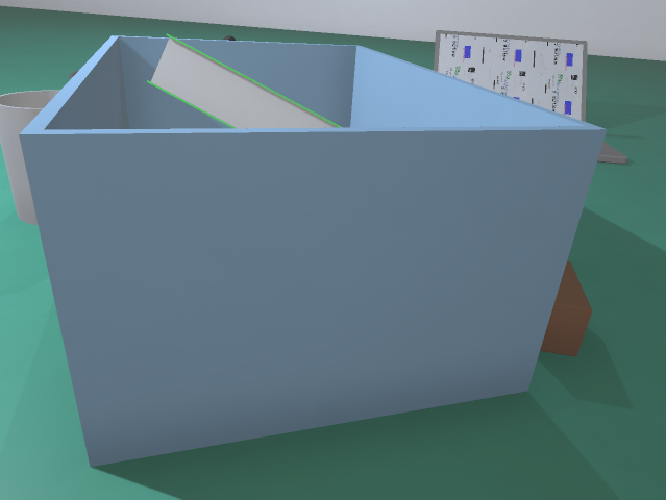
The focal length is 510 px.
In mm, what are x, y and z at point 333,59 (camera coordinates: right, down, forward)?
(0, -211, 571)

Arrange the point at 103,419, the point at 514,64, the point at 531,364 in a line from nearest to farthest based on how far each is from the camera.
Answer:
1. the point at 103,419
2. the point at 531,364
3. the point at 514,64

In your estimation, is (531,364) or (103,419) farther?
(531,364)

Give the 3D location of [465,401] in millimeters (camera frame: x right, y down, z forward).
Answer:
(82, 94, 320)

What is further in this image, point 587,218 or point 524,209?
point 587,218

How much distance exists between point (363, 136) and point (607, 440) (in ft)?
0.754

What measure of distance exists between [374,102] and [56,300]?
1.293ft

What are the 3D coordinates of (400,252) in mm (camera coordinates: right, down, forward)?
(34, 1, 255)

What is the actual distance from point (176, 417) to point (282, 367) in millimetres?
59

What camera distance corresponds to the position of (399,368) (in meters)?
0.291

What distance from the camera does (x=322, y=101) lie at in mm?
589

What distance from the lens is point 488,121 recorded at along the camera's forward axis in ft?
1.119

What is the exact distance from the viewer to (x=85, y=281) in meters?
0.216

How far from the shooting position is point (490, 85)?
103.2 cm

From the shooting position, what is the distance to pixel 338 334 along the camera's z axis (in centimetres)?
26.7

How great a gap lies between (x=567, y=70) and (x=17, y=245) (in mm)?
1011

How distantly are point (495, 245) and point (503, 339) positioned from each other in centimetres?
6.7

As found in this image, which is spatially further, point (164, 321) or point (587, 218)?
point (587, 218)

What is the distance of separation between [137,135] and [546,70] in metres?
1.028

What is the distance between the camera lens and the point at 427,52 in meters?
2.337

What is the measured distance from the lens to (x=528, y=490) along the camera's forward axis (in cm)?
26.5

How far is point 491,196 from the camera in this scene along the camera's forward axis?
0.255 meters

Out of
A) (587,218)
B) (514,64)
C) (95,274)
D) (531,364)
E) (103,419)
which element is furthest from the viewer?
(514,64)
